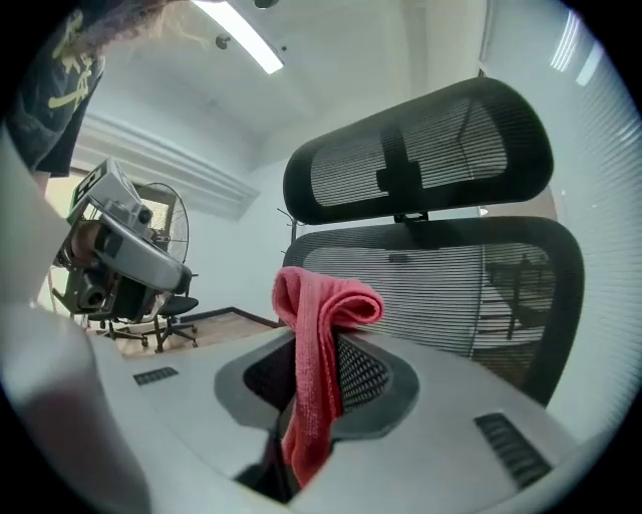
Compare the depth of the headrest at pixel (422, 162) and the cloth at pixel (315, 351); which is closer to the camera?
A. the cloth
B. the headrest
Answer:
A. the cloth
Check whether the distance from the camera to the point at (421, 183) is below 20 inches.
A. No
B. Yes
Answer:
B. Yes
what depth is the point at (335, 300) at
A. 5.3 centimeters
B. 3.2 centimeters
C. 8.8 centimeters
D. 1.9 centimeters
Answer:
C. 8.8 centimeters
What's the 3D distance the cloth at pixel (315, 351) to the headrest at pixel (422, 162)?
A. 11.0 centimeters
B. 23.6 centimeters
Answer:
B. 23.6 centimeters
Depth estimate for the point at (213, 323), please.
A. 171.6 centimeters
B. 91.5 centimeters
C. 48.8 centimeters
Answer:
A. 171.6 centimeters
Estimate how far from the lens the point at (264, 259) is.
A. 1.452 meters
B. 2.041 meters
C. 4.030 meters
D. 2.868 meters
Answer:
B. 2.041 meters
